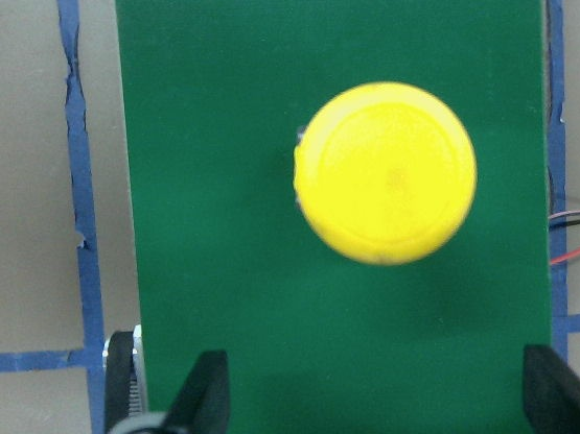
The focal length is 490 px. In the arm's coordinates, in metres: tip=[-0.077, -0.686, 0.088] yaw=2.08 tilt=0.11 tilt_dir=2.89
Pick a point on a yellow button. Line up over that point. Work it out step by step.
Yellow button: pixel (384, 183)
Where the gripper would land: (366, 343)
Gap right in the image ~ 0.001 m
Gap up in the image ~ 0.059 m
Image right, in the arm's axes = (cos(yaw), sin(yaw)) = (cos(2.08), sin(2.08)) = (-0.487, 0.873)
Image up, in the arm's axes = (-sin(yaw), cos(yaw)) = (-0.873, -0.487)
Move = gap right * image right + gap up * image up = 0.001 * (-0.487, 0.873) + 0.059 * (-0.873, -0.487) = (-0.052, -0.028) m
Goal = tip + move = (-0.077, -0.686) + (-0.052, -0.028) = (-0.129, -0.714) m
Distance to move = sqrt((-0.052)**2 + (-0.028)**2) = 0.059 m
Already lined up (within 0.02 m)? 0.059 >= 0.02, so no
